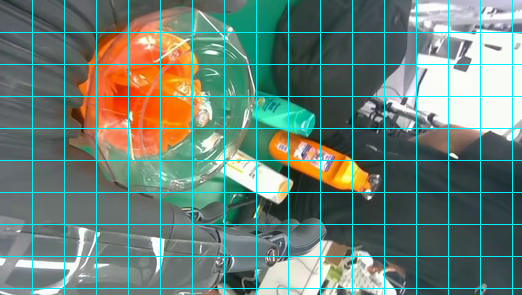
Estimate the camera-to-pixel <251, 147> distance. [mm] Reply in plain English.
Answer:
It's about 627 millimetres away.
